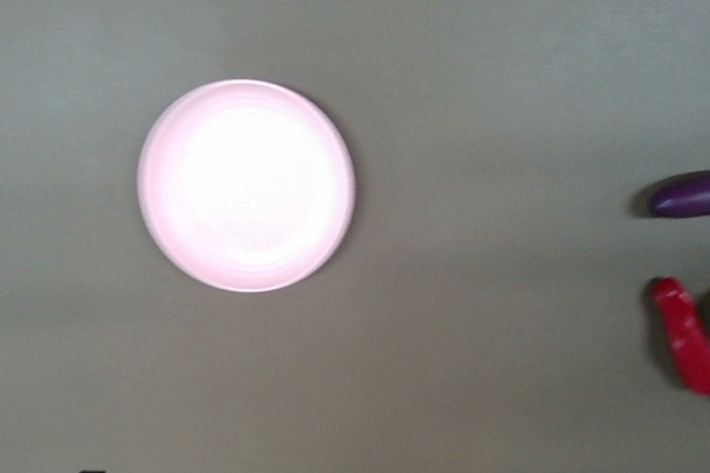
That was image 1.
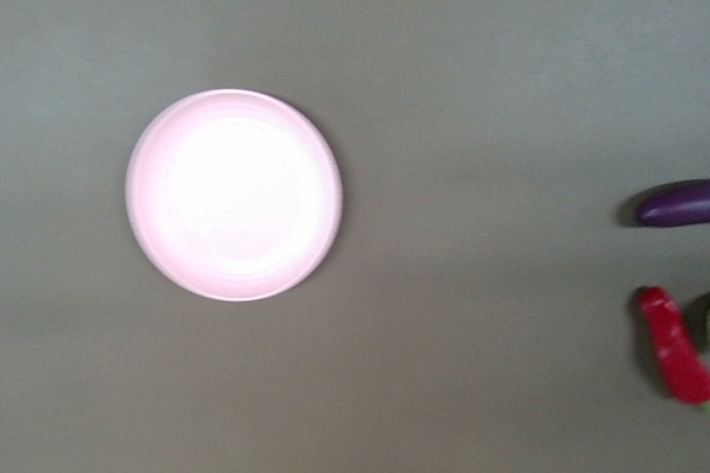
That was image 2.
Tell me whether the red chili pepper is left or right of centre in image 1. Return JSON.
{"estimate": "right"}
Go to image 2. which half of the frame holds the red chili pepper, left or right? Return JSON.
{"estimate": "right"}
